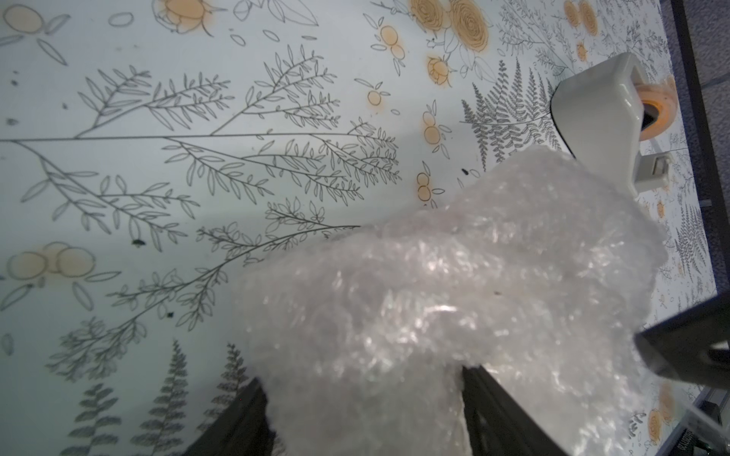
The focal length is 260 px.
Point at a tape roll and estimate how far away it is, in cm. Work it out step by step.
Pixel: (657, 95)
Edges: (655, 84), (659, 133)
Apparent size = √((659 − 655)² + (133 − 84)²) = 49 px
Actual size ≈ 3.7 cm
Depth = focal length × actual size / apparent size = 260 × 3.7 / 49 = 19.6 cm
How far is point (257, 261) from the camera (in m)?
0.107
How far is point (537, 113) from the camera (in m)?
0.219
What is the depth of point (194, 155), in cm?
10.1
